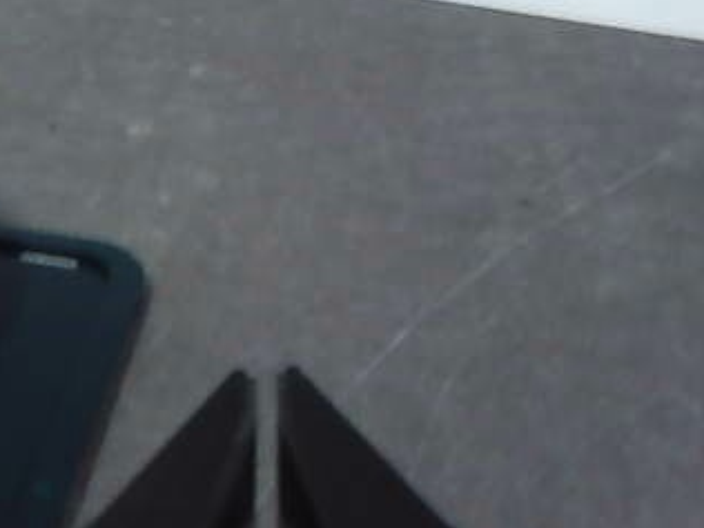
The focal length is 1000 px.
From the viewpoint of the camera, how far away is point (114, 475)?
0.291 m

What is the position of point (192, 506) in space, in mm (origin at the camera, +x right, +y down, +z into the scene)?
(-14, 21, 88)

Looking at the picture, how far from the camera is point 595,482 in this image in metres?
0.328

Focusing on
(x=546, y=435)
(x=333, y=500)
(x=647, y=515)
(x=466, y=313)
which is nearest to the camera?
(x=333, y=500)

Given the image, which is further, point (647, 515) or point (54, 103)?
point (54, 103)

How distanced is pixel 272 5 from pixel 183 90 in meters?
0.158

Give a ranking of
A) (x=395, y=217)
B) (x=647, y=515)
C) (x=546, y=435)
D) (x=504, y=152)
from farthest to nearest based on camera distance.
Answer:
(x=504, y=152) → (x=395, y=217) → (x=546, y=435) → (x=647, y=515)

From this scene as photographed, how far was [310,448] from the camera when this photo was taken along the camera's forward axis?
0.326 feet

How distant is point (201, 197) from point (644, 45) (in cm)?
39.4

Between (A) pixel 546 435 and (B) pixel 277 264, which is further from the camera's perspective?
(B) pixel 277 264

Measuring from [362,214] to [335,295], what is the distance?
0.209 feet

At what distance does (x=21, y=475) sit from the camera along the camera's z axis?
282 mm

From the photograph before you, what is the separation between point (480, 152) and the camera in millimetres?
509

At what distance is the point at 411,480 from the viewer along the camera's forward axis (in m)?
0.312

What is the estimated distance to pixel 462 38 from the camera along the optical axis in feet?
2.124

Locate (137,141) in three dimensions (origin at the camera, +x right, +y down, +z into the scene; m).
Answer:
(-0.100, -0.057, 0.458)

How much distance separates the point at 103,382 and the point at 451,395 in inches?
4.57

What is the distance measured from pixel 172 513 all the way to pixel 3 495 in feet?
0.685

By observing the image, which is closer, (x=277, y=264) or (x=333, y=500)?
(x=333, y=500)

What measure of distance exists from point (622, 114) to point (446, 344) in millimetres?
270

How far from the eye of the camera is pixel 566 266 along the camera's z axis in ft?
1.423

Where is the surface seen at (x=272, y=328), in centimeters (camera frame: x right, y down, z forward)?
(-2.8, 2.3, 36.0)

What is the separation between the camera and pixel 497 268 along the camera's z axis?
1.386 ft
